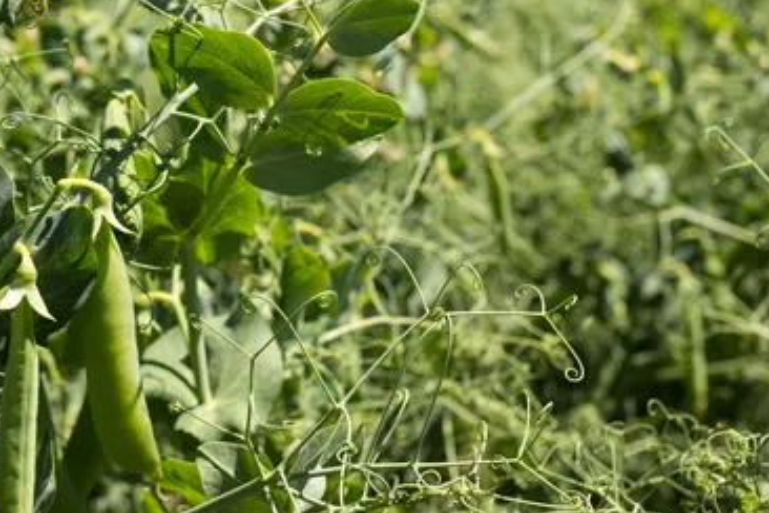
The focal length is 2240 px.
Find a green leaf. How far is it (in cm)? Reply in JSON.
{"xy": [337, 114], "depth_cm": 57.3}
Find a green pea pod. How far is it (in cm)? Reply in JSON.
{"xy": [19, 438], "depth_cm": 50.9}
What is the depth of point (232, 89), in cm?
56.8
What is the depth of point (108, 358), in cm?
52.9
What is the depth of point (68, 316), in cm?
53.5
